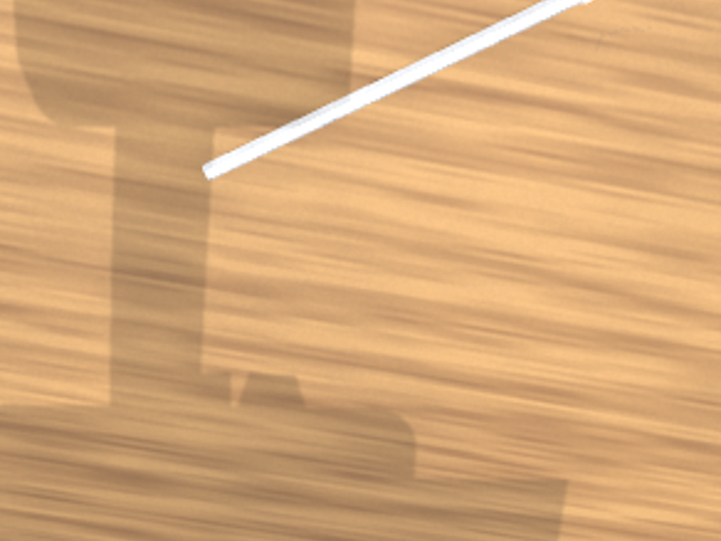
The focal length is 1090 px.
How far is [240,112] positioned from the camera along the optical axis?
184mm

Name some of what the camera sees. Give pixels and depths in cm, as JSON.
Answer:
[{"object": "hex key", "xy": [455, 50], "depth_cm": 18.0}]

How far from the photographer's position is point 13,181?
187 mm

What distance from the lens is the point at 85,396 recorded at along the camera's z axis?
20.6 centimetres

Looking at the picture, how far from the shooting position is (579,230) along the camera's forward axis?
199 mm

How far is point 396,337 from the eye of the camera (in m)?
0.205
